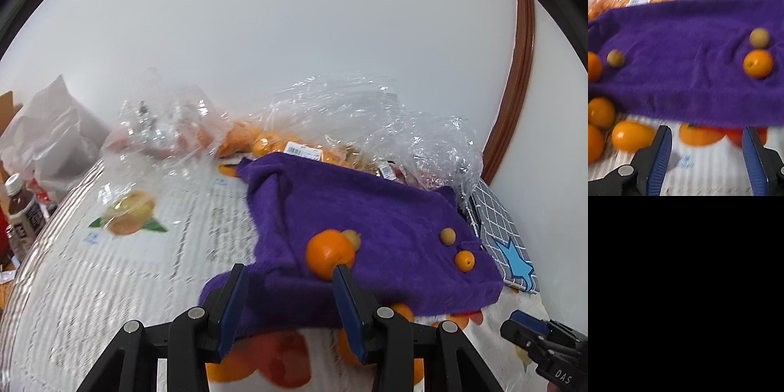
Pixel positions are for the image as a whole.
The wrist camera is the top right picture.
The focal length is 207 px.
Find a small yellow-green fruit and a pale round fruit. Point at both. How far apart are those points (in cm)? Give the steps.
Small yellow-green fruit: pixel (615, 57), depth ≈ 26.8 cm
Pale round fruit: pixel (759, 37), depth ≈ 25.8 cm
Difference in the image plane ≈ 19.7 cm
Depth difference = 26.8 - 25.8 = 1.0 cm
Total distance = sqrt(difference in the image plane^2 + depth difference^2) = sqrt(19.7^2 + 1.0^2) = 19.7 cm
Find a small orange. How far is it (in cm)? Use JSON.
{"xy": [757, 63], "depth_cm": 21.4}
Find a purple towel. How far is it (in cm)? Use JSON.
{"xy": [696, 59], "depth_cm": 26.0}
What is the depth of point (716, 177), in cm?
16.2
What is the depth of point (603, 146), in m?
0.19
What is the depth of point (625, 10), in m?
0.36
